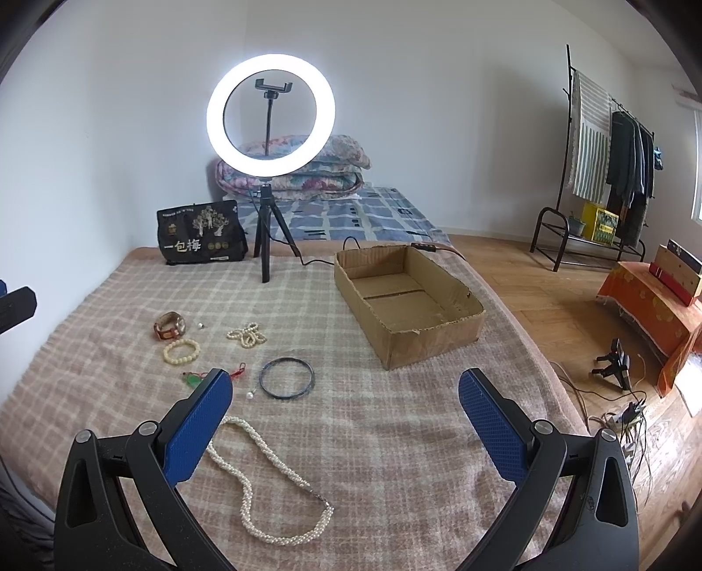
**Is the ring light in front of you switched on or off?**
Switched on

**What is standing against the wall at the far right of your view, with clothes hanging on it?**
A black clothes rack

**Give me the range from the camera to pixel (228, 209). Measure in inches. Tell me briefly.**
Looking through the camera, pixel (228, 209) is about 22.4 inches away.

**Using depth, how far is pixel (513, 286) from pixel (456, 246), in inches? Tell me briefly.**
Going straight from pixel (513, 286) to pixel (456, 246) covers 20.7 inches.

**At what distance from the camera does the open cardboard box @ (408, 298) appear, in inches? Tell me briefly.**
From the lens, the open cardboard box @ (408, 298) is about 19.0 inches away.

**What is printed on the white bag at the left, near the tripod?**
The bag near the tripod is black, not white, and it has Chinese characters and a plant design on it.

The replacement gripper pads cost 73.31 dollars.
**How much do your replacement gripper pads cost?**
73.31 dollars

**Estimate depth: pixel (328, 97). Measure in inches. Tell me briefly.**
The depth of pixel (328, 97) is 15.7 inches.

